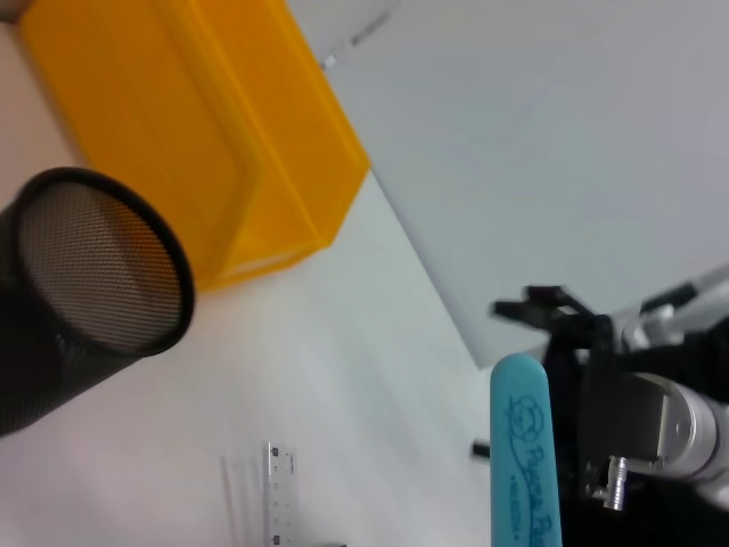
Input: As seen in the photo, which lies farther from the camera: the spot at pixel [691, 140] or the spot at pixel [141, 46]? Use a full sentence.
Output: Between the spot at pixel [691, 140] and the spot at pixel [141, 46], the greater distance from the camera belongs to the spot at pixel [691, 140].
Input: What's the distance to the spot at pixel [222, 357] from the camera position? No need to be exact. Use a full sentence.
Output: The distance from the camera to the spot at pixel [222, 357] is 459 mm.
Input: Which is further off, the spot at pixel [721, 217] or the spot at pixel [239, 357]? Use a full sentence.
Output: In this photo, of the spot at pixel [721, 217] and the spot at pixel [239, 357], the more distant one is the spot at pixel [721, 217].
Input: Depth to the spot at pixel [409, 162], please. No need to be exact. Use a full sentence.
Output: From the viewpoint of this photo, the spot at pixel [409, 162] is 802 mm away.
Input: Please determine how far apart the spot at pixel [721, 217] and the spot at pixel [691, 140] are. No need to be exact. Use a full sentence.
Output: The Euclidean distance from the spot at pixel [721, 217] to the spot at pixel [691, 140] measures 81 mm.
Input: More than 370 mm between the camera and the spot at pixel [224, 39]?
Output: Yes
